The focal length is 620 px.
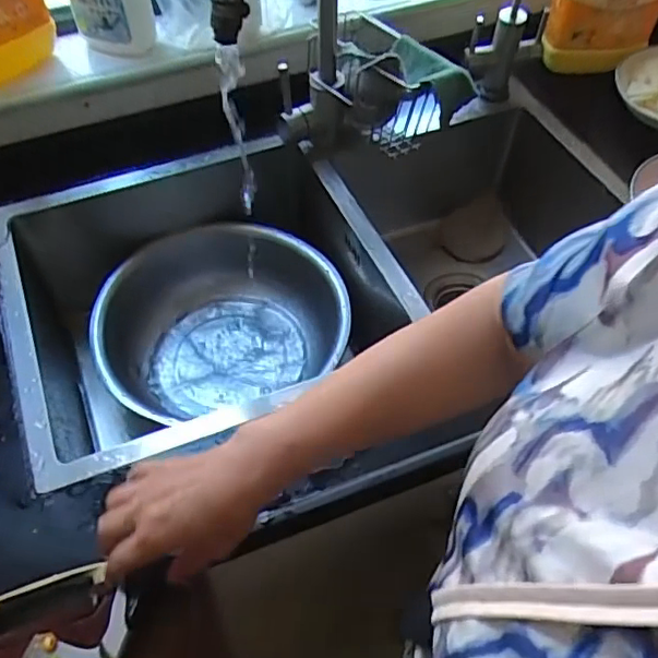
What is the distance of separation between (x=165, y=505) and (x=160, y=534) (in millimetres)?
19

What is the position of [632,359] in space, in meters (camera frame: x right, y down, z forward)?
(0.141, 0.015, 0.297)

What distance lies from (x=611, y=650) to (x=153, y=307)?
32.66 inches

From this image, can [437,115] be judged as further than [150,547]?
Yes

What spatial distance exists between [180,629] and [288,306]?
1.834ft

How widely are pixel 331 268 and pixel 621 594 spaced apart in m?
0.683

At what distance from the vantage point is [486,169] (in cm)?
96.1

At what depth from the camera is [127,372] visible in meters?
0.850

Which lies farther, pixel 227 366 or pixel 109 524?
pixel 227 366

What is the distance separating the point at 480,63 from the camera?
92.6 cm

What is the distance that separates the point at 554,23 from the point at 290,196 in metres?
0.439

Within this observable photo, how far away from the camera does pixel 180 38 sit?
876 millimetres

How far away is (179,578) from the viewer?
1.500 ft

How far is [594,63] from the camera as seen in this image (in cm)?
98.1

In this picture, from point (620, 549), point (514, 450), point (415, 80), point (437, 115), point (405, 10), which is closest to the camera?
point (620, 549)

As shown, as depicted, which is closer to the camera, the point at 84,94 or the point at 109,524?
the point at 109,524

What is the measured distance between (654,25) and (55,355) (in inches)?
38.42

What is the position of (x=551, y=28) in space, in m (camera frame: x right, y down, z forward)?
(0.306, -0.412, 0.912)

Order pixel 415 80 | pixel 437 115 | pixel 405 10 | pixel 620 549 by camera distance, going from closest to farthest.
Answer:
1. pixel 620 549
2. pixel 415 80
3. pixel 437 115
4. pixel 405 10

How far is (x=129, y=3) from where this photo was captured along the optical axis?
2.692 ft

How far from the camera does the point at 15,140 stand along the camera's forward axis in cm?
88.1

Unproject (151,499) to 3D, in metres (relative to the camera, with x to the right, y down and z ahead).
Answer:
(-0.126, 0.121, 0.424)

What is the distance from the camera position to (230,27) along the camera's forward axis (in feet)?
1.896
